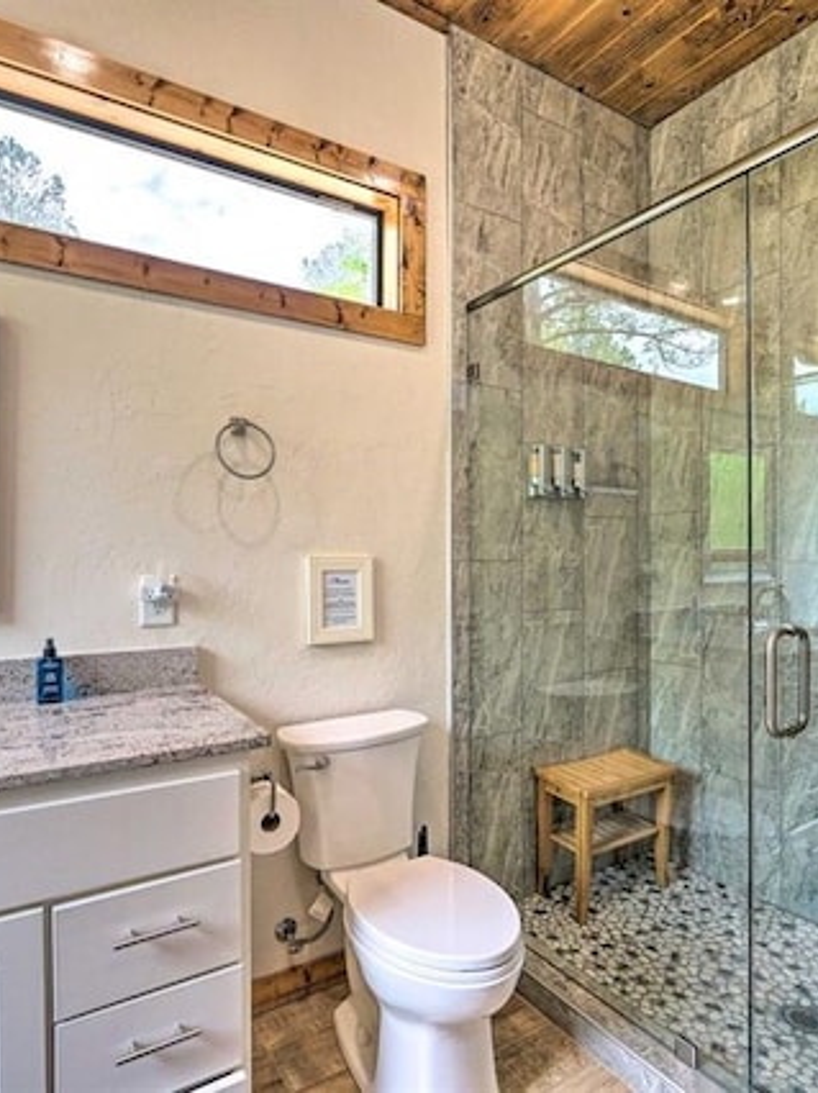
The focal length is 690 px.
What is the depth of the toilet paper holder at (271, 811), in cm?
166.2
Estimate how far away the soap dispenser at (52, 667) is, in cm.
155.0
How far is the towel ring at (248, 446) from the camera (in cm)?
184.4
